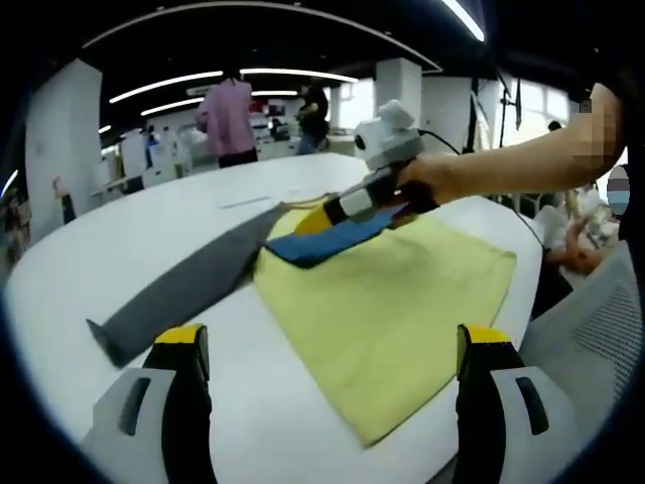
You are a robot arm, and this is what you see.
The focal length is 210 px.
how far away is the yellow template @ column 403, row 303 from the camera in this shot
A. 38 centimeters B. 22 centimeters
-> B.
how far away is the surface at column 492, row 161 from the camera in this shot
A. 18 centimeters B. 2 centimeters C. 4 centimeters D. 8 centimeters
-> A.
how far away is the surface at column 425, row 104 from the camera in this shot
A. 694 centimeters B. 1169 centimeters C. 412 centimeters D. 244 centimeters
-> C.
